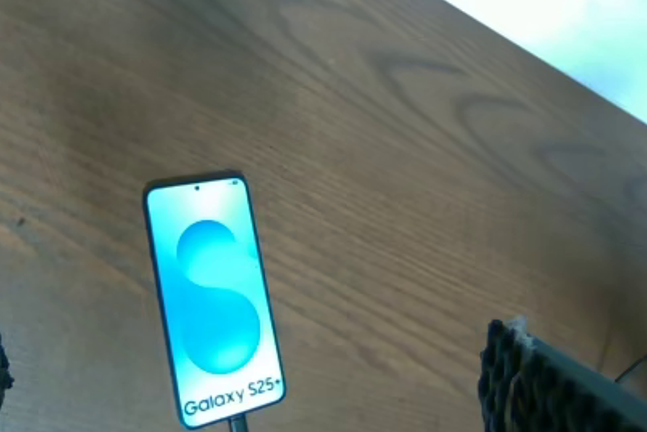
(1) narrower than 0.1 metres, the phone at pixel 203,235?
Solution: Yes
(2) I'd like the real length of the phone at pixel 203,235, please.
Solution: 0.158 metres
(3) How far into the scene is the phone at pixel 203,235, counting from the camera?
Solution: 0.355 metres
